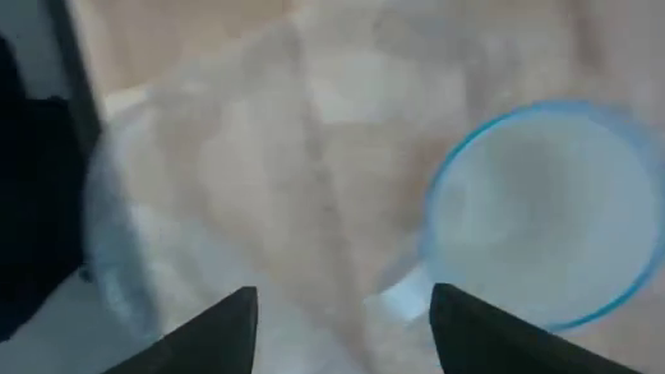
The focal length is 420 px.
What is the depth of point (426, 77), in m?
0.241
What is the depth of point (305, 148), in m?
0.258
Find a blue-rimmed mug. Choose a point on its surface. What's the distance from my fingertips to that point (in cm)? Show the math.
Where the fingertips would meet: pixel (344, 299), depth ~ 10.9 cm
Blue-rimmed mug: pixel (548, 215), depth ~ 24.0 cm
Forward = object depth - fingertip depth = 24.0 - 10.9 = 13.1 cm
Right of the fingertips ~ 13.2 cm
Down from the fingertips ~ -2.7 cm
Total distance = sqrt(forward**2 + right**2 + down**2) = sqrt(13.1**2 + 13.2**2 + (-2.7)**2) = 18.8 cm
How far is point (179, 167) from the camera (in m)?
0.273
